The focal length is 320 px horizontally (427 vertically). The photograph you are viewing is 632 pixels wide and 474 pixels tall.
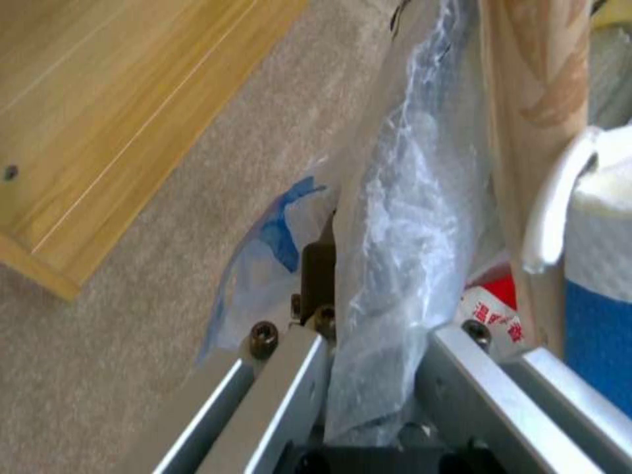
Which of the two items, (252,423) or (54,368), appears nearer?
(252,423)

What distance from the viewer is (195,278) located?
0.445m

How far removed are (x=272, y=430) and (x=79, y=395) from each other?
0.431 meters

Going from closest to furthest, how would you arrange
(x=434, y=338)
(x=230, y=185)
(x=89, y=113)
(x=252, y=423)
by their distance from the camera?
(x=252, y=423) < (x=434, y=338) < (x=89, y=113) < (x=230, y=185)

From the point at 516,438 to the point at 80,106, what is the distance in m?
0.486

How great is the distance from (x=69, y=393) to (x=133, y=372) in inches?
2.86

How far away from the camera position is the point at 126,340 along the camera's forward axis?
409 millimetres

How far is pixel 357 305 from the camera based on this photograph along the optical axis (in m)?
0.096

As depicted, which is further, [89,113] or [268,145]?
[268,145]

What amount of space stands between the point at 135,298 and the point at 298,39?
17.48 inches

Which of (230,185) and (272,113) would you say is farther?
(272,113)

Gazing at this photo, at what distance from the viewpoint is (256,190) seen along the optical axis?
50.0 cm

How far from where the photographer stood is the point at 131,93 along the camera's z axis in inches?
15.98

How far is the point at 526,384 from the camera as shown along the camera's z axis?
81mm

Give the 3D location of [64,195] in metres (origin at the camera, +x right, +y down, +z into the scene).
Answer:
(-0.279, -0.036, 0.354)

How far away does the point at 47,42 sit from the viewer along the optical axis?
410mm

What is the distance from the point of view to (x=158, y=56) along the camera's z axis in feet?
1.408

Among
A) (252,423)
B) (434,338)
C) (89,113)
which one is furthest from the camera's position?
(89,113)

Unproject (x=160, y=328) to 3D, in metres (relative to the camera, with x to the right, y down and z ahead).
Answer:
(-0.203, 0.089, 0.419)

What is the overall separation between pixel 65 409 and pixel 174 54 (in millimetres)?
361

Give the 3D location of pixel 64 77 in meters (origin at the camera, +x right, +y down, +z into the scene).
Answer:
(-0.314, -0.152, 0.398)

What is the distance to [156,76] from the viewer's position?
0.419 m

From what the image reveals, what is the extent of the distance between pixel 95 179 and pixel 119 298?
12.5cm
